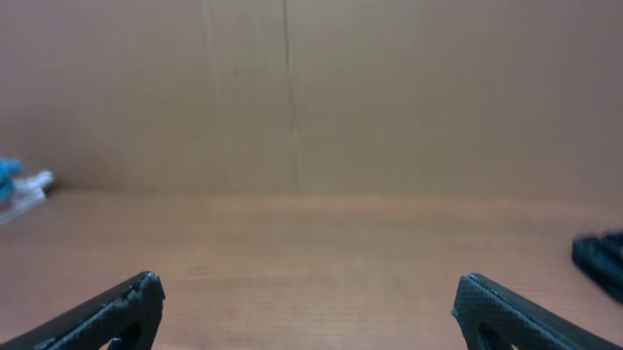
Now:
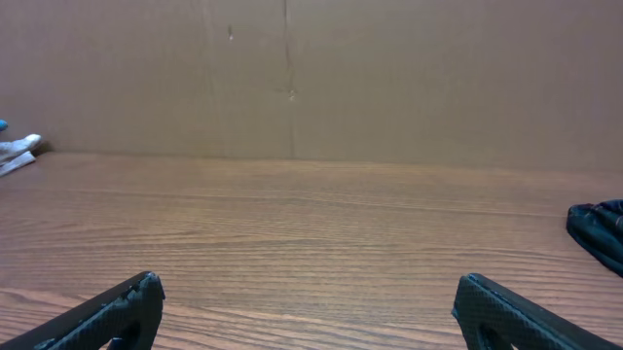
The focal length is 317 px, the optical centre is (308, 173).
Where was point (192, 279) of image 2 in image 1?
[198, 317]
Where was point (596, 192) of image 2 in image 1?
[601, 223]
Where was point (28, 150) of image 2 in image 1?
[40, 187]
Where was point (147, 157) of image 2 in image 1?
[154, 195]
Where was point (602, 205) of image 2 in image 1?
[605, 236]
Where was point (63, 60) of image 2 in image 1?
[79, 104]
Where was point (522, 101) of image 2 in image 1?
[517, 134]
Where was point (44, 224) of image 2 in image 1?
[53, 262]
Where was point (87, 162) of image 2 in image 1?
[96, 200]
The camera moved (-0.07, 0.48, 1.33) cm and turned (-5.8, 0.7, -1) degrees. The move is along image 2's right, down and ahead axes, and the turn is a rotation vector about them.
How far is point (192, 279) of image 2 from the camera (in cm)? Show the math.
Match in image 1: (198, 317)
Lens distortion: small
Corrected for the turn = (198, 317) rotated by (5.8, -0.7, 1) degrees = (196, 279)
Parallax in x = 196 - 192 = 4 px, too small to triangulate
Depth ≈ 35.3 cm
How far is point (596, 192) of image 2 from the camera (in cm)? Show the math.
Match in image 1: (601, 223)
Lens distortion: small
Corrected for the turn = (601, 223) rotated by (5.8, -0.7, 1) degrees = (590, 195)
Parallax in x = 590 - 596 = -6 px, too small to triangulate
Depth ≈ 51.0 cm
